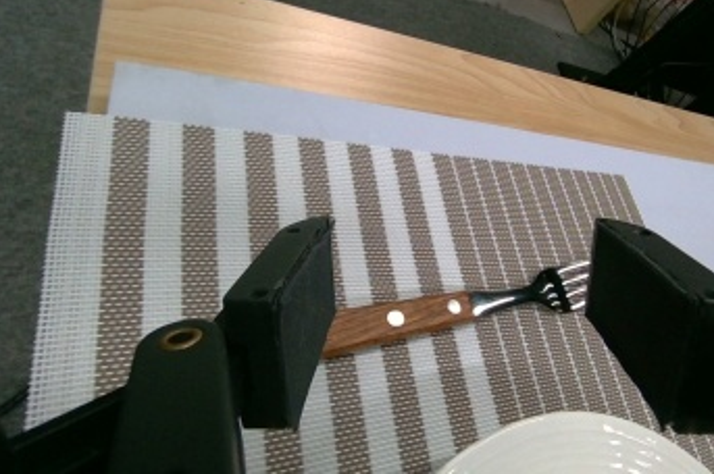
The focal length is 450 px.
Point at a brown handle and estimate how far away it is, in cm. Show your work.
Position in the image: (381, 323)
Opposite edges: (390, 303), (399, 337)
Span in the image = sqrt((399 - 390)**2 + (337 - 303)**2) = 35 px
Real span ~ 1.3 cm
Distance = focal length * real span / span in the image = 450 * 1.3 / 35 = 16.7 cm
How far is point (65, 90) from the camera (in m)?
0.849
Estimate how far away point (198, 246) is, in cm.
16.2
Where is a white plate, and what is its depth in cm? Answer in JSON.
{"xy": [565, 441], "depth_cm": 14.9}
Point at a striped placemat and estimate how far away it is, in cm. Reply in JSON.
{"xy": [177, 196], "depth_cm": 16.6}
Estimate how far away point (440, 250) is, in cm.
20.8
